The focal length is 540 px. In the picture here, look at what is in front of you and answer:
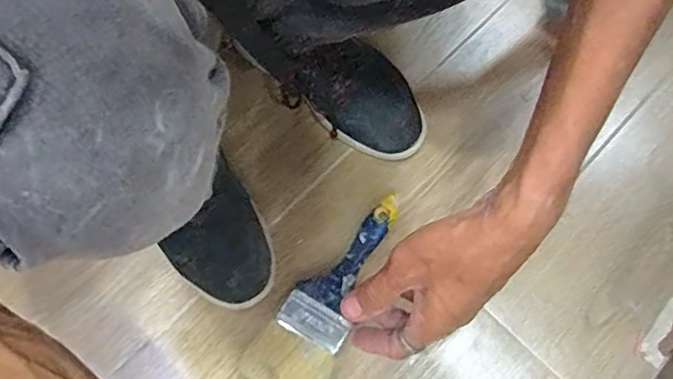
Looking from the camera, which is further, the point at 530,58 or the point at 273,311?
the point at 530,58

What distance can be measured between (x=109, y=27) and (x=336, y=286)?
0.415 m

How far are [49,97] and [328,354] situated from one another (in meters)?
0.413

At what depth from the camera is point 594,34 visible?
0.806 ft

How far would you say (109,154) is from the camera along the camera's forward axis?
0.595ft

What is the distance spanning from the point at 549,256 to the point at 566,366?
0.352 feet

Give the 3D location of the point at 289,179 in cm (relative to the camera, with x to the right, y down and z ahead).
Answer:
(-5.0, -1.1, 61.4)

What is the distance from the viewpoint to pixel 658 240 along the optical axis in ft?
1.774

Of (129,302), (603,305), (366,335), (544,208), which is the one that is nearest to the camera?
(544,208)

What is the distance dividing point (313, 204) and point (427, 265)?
0.999 ft

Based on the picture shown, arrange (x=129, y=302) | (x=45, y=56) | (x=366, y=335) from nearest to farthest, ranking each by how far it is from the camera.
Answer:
(x=45, y=56), (x=366, y=335), (x=129, y=302)

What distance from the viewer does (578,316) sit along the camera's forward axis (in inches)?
20.71

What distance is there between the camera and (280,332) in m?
0.541

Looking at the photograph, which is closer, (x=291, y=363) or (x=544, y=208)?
(x=544, y=208)

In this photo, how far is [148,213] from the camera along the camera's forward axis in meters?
0.205

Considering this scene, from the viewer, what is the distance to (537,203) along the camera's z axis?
0.268 metres

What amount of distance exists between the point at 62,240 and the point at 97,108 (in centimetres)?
4.9

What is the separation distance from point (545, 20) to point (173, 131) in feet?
1.768

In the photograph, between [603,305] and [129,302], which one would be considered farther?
[129,302]

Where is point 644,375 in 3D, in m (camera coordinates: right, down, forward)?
(0.301, 0.183, 0.508)

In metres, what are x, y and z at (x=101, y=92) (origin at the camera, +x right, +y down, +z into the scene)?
(-0.070, -0.029, 0.173)

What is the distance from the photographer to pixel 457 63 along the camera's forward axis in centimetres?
63.8

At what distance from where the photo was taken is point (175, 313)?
1.902ft
